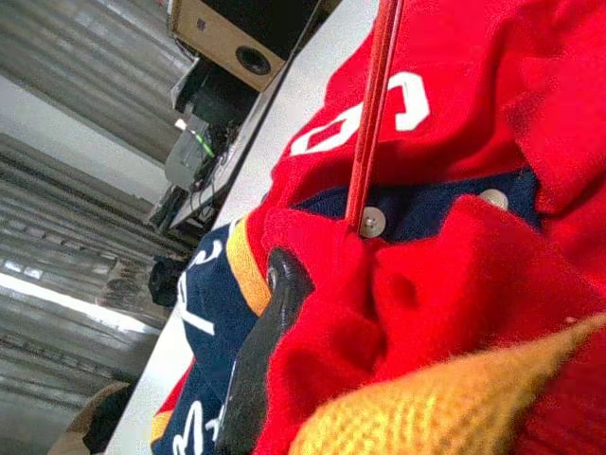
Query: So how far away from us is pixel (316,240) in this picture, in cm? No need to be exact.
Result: about 9 centimetres
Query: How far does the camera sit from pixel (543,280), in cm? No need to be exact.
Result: about 7 centimetres
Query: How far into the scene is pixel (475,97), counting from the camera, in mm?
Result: about 135 millimetres
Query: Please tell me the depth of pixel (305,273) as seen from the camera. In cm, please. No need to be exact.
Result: about 8 centimetres
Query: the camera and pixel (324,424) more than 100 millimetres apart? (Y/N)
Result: N
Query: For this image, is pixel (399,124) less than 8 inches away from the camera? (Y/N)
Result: Y
